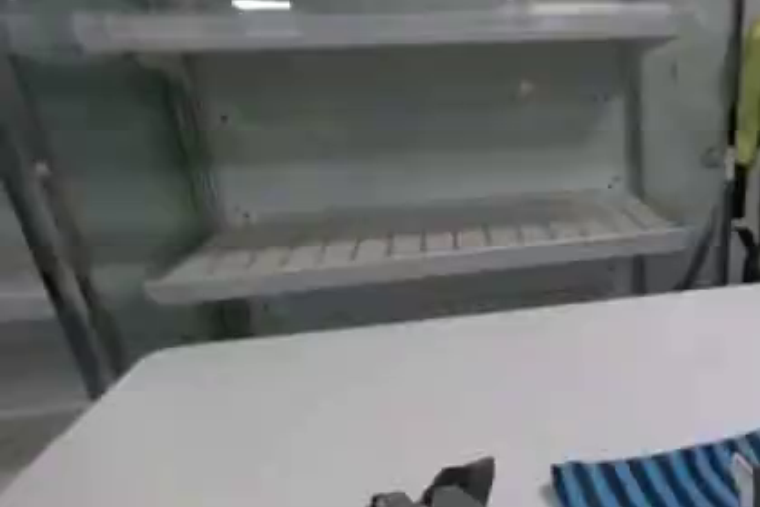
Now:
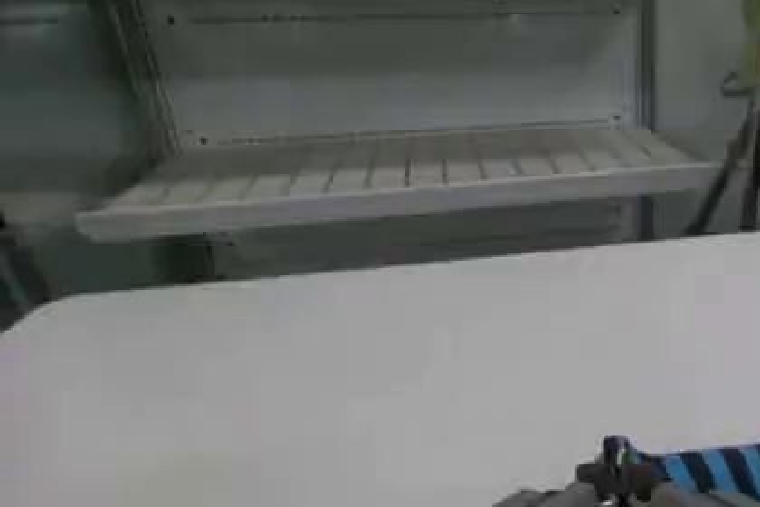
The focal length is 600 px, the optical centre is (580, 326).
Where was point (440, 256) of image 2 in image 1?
[452, 313]
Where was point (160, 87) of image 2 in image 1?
[213, 173]
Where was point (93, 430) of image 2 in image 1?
[200, 441]
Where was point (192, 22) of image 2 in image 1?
[242, 118]
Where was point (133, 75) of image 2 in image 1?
[191, 163]
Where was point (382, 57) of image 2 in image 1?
[402, 141]
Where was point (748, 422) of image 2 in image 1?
[671, 430]
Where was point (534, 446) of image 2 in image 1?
[515, 447]
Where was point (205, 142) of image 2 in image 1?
[248, 216]
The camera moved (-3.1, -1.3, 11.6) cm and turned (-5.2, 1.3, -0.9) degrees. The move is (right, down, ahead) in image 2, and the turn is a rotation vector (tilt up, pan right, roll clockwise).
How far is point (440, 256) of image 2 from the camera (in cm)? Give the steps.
In image 1: (452, 313)
Lens distortion: small
With the camera's turn undone = (452, 313) rotated by (5.2, -1.3, 0.9) degrees = (437, 256)
Shift in x = 437 - 440 = -3 px, too small to triangulate
Estimated depth ~ 124.8 cm
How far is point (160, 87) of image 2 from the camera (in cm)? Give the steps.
In image 1: (213, 173)
Lens distortion: small
With the camera's turn undone = (213, 173) rotated by (5.2, -1.3, 0.9) degrees = (186, 105)
Shift in x = 186 - 160 = 26 px
Pixels from centre = 186 - 580 = -394 px
Depth = (focal length * move right - pixels from centre * move ahead) / shift = (600 * (-3.1) - (-394) * 11.6) / 26 = (-1860 - (-4570.4)) / 26 = 2710.4 / 26 = 104.2 cm
